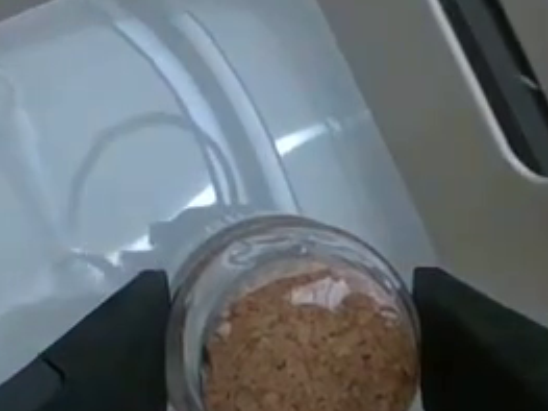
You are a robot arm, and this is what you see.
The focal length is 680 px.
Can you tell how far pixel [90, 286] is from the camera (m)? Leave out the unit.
0.168

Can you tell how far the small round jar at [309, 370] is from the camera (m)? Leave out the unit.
0.090

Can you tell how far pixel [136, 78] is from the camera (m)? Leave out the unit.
0.174

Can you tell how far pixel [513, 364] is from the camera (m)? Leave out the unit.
0.077

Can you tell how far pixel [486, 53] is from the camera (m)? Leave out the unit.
0.130

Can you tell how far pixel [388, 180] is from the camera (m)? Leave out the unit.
0.179

